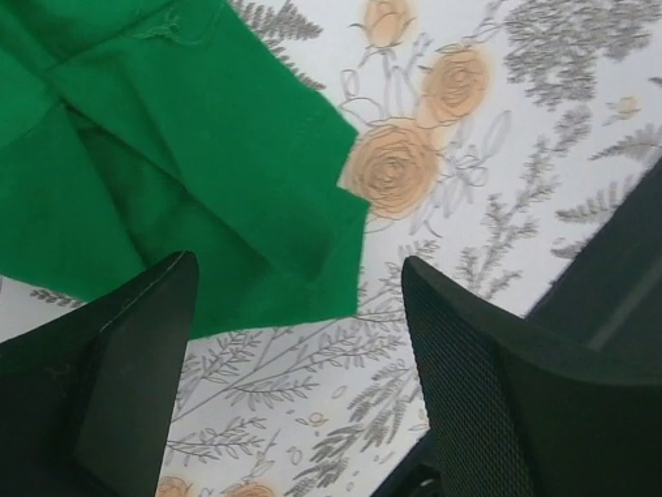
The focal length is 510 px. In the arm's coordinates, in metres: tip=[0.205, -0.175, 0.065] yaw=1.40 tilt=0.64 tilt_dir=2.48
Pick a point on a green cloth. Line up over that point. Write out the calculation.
Green cloth: pixel (97, 123)
Going straight down, the gripper lands at: (258, 216)
Error right in the picture ≈ -0.052 m
Error up in the picture ≈ 0.038 m
Picture right, in the arm's axes = (cos(yaw), sin(yaw)) = (cos(1.40), sin(1.40)) = (0.170, 0.985)
Picture up, in the arm's axes = (-sin(yaw), cos(yaw)) = (-0.985, 0.170)
Move = error right * picture right + error up * picture up = -0.052 * (0.170, 0.985) + 0.038 * (-0.985, 0.170) = (-0.046, -0.045) m
Target = tip + move = (0.205, -0.175) + (-0.046, -0.045) = (0.159, -0.220) m
Distance to move = sqrt((-0.046)^2 + (-0.045)^2) = 0.064 m
Already lined up (within 0.02 m)? 0.064 >= 0.02, so no
